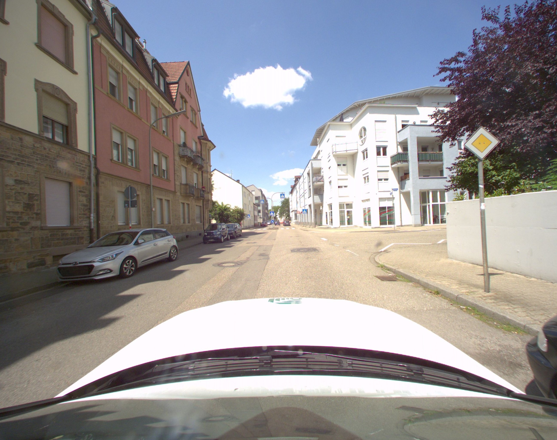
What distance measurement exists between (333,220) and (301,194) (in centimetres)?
1981

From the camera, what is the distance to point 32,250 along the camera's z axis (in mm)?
7230

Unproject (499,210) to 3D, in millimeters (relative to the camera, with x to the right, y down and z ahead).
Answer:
(4985, -186, 4776)

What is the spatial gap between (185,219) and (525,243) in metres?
20.1

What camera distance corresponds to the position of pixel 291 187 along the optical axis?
250 ft

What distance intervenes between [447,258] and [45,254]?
44.7ft

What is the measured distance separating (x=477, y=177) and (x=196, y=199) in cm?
2110

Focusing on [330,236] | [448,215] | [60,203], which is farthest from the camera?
[330,236]

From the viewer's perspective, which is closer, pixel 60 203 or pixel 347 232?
pixel 60 203

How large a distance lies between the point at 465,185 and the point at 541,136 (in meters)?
2.32

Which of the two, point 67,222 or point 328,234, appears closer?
point 67,222

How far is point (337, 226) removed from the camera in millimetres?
26771

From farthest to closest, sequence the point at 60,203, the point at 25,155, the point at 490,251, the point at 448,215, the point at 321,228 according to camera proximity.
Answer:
the point at 321,228, the point at 60,203, the point at 25,155, the point at 448,215, the point at 490,251

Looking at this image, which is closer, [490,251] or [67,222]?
[490,251]

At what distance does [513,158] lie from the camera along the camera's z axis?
6258 mm

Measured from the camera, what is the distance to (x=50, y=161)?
7922mm

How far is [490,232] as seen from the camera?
504 cm

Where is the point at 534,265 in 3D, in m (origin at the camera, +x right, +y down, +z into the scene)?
(5.05, 0.93, 4.18)

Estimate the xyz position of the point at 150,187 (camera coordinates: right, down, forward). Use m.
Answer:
(-8.68, -2.04, 13.69)

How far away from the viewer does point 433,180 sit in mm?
21767

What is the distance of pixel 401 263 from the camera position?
6171 millimetres

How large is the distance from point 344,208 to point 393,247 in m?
17.6

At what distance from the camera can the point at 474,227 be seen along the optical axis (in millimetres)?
5414
